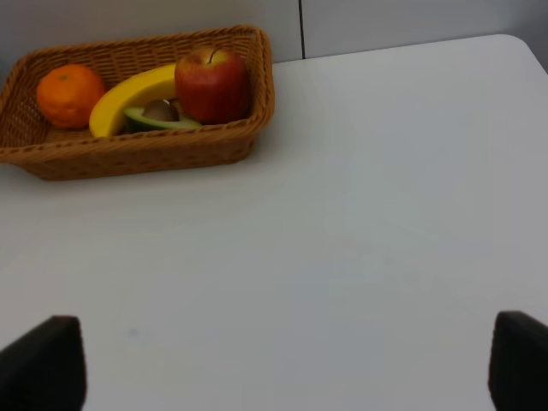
Q: Along the approach direction, how far is the tan basket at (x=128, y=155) past the fingertips? Use a full sentence.
A: The gripper's remaining advance to be level with the tan basket is 39.0 centimeters.
Q: What side-to-side motion aligns the claw with the tan basket? Use a full sentence.
A: The left-right offset of the tan basket with respect to the end effector is 14.4 centimeters to the left.
